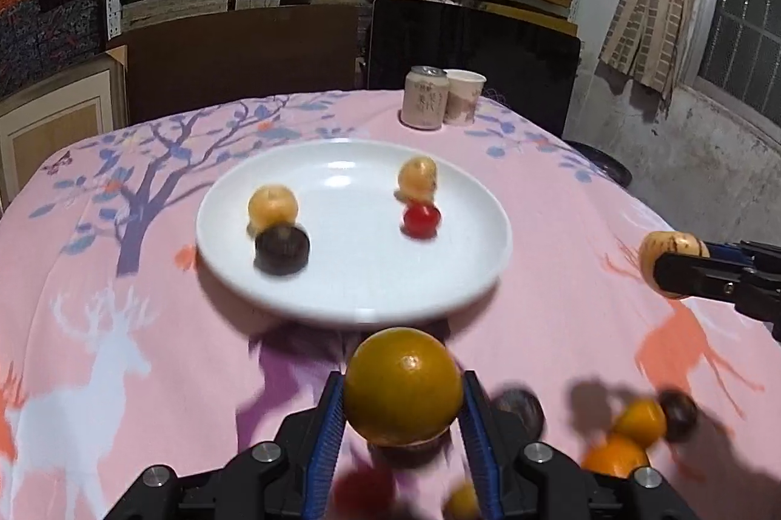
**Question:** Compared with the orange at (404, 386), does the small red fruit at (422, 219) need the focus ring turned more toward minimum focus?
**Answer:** no

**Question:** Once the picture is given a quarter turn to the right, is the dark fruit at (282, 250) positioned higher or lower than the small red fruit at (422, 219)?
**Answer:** higher

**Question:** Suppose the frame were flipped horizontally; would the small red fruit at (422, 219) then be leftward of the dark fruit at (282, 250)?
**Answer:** yes

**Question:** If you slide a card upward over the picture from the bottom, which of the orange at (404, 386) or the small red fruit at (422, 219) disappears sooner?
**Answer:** the orange

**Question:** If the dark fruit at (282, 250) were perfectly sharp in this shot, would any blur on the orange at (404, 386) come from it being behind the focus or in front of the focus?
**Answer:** in front of the focus

